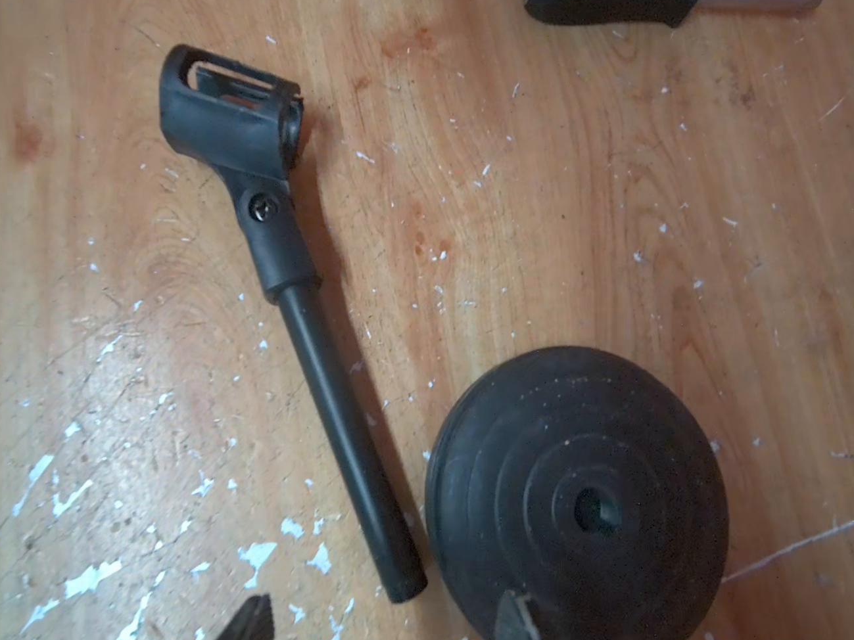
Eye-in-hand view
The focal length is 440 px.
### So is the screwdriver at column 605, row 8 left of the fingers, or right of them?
right

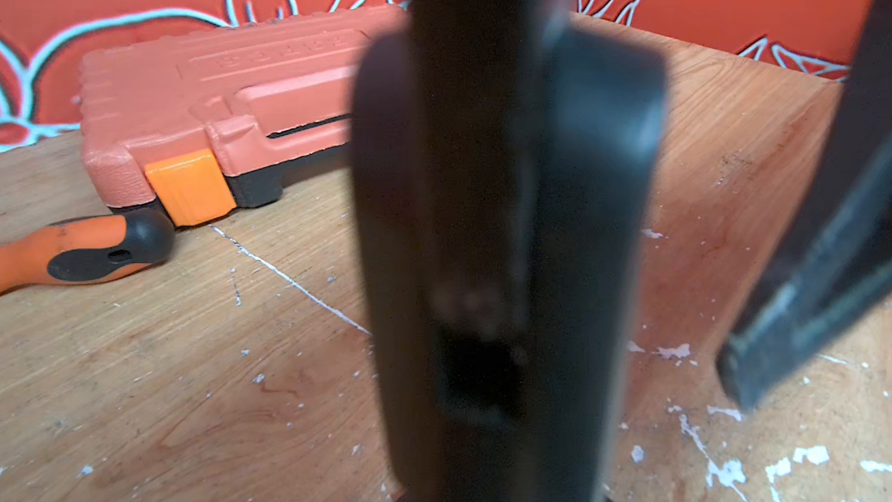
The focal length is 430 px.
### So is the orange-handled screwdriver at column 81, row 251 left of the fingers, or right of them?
left

